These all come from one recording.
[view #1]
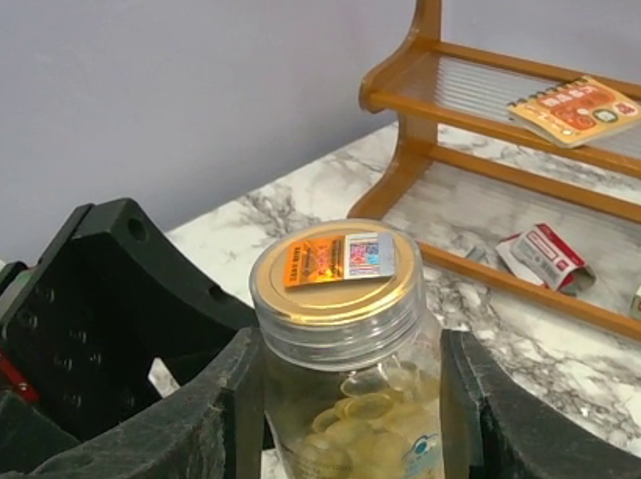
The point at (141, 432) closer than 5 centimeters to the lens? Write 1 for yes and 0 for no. 0
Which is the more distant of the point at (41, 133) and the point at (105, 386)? The point at (41, 133)
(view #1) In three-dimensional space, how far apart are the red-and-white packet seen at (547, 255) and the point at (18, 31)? Around 52.3 centimeters
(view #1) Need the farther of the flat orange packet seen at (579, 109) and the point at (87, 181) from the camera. The point at (87, 181)
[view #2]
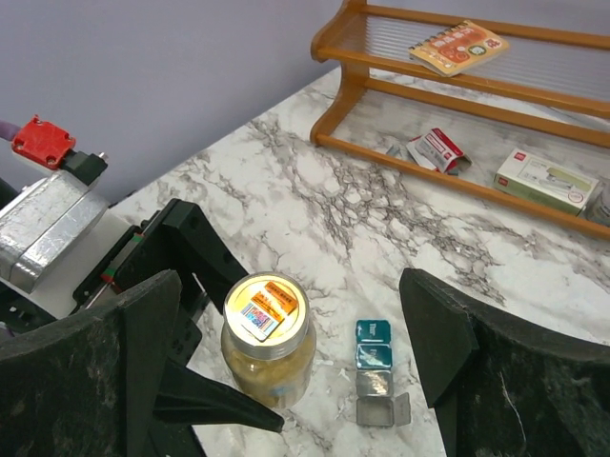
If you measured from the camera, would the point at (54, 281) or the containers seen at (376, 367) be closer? The point at (54, 281)
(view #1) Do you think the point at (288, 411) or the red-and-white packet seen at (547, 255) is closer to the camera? The point at (288, 411)
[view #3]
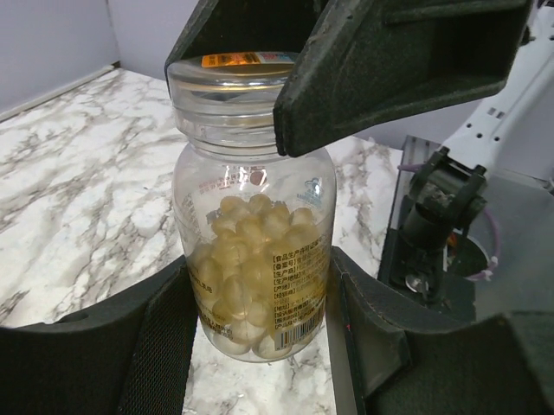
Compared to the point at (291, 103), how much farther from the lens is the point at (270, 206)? Around 2.6 centimeters
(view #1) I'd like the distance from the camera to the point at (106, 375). Around 18.3 centimeters
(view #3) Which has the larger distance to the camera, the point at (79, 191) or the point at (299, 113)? The point at (79, 191)
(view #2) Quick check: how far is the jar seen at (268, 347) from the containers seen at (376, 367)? Around 28.3 centimeters
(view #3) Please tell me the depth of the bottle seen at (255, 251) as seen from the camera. Around 9.5 centimeters
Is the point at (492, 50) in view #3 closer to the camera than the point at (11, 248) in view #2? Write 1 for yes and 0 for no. 1
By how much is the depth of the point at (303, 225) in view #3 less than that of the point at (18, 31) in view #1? 48.6 centimeters
